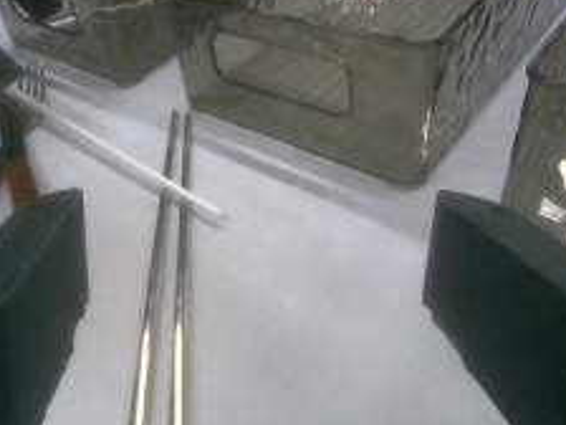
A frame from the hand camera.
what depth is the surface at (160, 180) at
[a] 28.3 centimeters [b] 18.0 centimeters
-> a
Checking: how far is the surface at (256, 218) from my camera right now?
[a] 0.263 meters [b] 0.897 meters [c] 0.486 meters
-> a
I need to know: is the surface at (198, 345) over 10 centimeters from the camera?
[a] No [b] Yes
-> b
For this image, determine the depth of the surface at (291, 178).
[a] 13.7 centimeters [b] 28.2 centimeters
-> b
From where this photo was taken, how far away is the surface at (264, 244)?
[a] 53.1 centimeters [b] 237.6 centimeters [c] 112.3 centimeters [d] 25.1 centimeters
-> d
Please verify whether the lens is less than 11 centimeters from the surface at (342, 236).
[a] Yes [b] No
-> b
